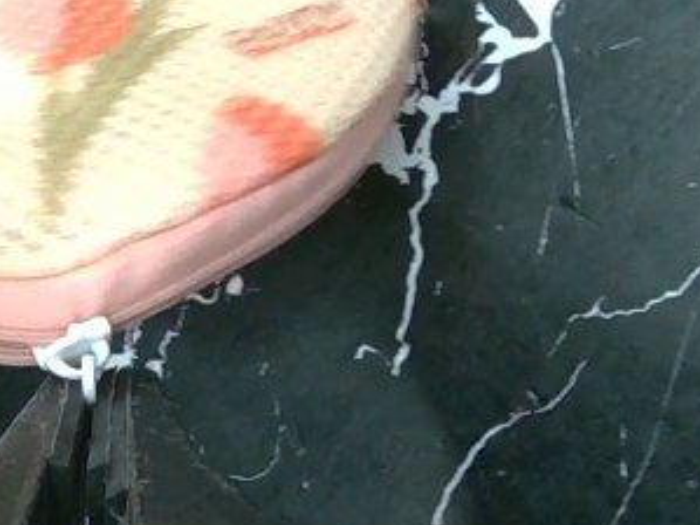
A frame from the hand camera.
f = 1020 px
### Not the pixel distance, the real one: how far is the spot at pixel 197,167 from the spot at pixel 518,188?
9.1 cm

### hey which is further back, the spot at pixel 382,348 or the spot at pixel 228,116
the spot at pixel 382,348

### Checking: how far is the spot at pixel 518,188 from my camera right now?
21.1 cm

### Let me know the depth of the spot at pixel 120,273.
12.8 cm

